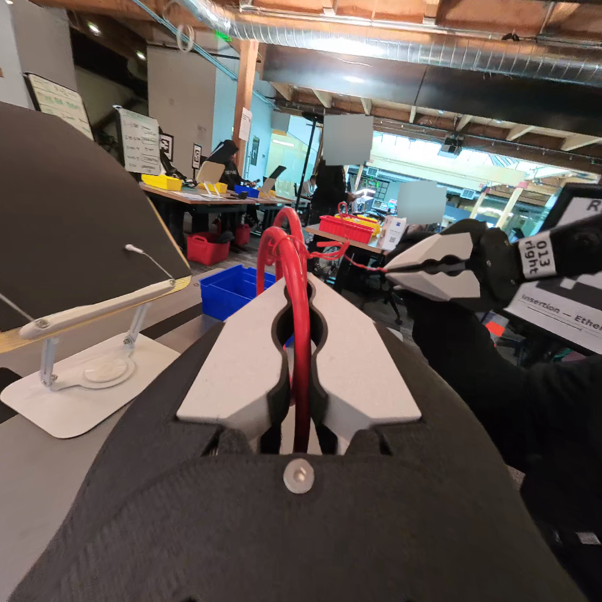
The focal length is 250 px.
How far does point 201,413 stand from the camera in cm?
6.4

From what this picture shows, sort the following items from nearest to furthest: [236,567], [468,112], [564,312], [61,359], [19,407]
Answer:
[236,567]
[19,407]
[61,359]
[564,312]
[468,112]

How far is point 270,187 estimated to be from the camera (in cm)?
375.4

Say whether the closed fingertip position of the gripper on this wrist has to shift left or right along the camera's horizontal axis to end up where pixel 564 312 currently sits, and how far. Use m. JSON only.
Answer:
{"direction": "right", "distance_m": 0.560}

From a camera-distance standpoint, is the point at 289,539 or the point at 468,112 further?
the point at 468,112

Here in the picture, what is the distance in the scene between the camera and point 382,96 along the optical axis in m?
3.648

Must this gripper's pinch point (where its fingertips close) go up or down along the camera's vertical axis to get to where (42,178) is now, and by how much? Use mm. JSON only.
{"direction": "up", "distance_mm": 170}

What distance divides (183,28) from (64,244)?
619.8 cm

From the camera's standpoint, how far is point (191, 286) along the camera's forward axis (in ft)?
2.781

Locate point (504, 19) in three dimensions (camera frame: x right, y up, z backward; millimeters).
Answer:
(2299, 3168, -2847)

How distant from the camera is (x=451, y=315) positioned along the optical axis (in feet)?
1.105

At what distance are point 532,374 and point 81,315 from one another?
2.225ft

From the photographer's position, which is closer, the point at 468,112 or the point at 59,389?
the point at 59,389

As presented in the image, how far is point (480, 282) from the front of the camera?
24.1 cm

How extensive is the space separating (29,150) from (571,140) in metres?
7.685

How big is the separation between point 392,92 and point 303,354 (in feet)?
15.594

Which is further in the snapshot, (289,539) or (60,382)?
(60,382)

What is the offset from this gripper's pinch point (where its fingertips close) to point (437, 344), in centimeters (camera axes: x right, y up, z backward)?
(20.1, -7.9, -22.0)

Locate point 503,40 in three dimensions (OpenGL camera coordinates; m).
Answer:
(2.150, 2.769, -2.683)

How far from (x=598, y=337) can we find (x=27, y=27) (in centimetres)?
816.9

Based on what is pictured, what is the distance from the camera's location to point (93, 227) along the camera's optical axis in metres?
0.406

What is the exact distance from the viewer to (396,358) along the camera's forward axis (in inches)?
3.15

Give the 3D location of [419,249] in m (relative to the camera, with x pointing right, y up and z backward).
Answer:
(0.100, 0.044, -0.214)

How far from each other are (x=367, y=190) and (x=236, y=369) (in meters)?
4.051

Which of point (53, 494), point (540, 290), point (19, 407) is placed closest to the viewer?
point (53, 494)

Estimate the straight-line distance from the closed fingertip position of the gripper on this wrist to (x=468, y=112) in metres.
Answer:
4.653

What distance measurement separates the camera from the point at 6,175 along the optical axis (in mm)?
347
